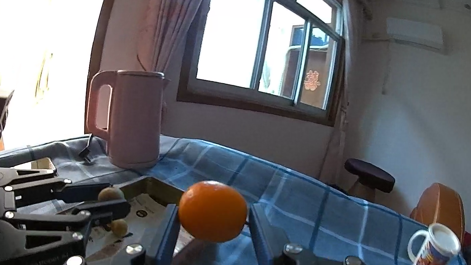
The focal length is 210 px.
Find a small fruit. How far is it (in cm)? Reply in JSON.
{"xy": [212, 211], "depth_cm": 10.4}
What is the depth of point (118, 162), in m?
0.457
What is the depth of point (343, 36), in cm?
173.4
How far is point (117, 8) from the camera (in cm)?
82.2
